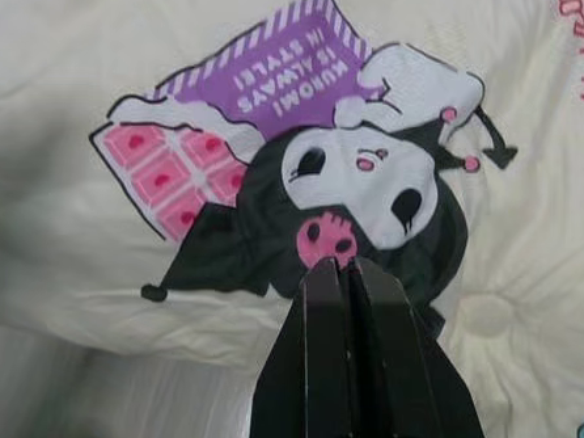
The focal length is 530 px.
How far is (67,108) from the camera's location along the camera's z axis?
32.3 cm

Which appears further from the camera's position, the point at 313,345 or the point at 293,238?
the point at 293,238

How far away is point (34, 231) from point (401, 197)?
23.1cm

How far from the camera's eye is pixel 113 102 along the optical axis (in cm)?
32.5

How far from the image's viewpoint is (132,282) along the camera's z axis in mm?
351

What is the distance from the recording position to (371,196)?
1.076ft

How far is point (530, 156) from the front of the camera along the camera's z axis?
0.351m

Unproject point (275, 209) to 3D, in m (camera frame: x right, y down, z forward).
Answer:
(-0.011, -0.006, 0.328)

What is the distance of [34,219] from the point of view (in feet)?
1.094

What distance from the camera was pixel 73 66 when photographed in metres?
0.327

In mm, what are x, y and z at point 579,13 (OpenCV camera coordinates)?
(213, -152, 389)

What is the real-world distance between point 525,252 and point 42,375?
703 millimetres

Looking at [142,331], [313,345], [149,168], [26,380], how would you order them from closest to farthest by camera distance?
[313,345] → [149,168] → [142,331] → [26,380]

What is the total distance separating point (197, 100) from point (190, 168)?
4.3 centimetres

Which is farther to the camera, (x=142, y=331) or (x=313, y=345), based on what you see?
(x=142, y=331)

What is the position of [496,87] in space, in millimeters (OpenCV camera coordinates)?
(139, -89, 358)

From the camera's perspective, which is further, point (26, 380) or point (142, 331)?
point (26, 380)

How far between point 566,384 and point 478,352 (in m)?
0.063

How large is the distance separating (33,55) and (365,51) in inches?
8.31

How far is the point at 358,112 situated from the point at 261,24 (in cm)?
8.7

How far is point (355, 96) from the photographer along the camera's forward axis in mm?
344

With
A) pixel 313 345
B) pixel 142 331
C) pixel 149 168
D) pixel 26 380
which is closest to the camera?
pixel 313 345

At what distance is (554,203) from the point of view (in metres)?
0.344
